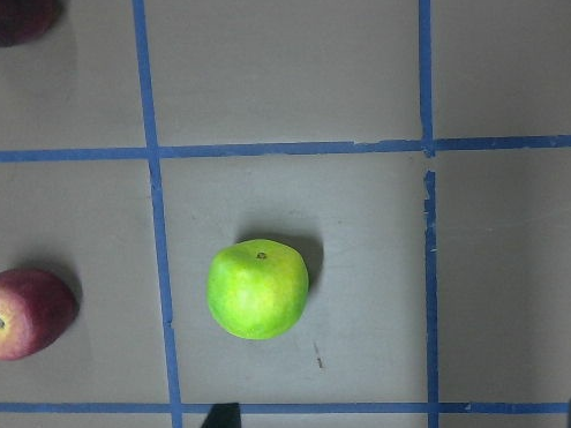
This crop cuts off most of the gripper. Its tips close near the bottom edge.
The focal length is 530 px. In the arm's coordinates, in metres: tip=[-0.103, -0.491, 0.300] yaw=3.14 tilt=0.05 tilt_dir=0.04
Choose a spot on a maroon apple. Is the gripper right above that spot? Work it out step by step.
Maroon apple: at (24, 7)
Going straight down, the gripper lands at: (393, 245)
Gap right in the image ≈ -0.279 m
Gap up in the image ≈ 0.197 m
Image right, in the arm's axes = (cos(yaw), sin(yaw)) = (cos(3.14), sin(3.14)) = (-1.000, 0.002)
Image up, in the arm's axes = (-sin(yaw), cos(yaw)) = (-0.002, -1.000)
Move = gap right · image right + gap up · image up = -0.279 · (-1.000, 0.002) + 0.197 · (-0.002, -1.000) = (0.279, -0.198) m
Goal = tip + move = (-0.103, -0.491) + (0.279, -0.198) = (0.176, -0.689) m
Distance to move = √(0.279² + (-0.198)²) = 0.342 m
Lined up (within 0.02 m)? 0.342 ≥ 0.02, so no
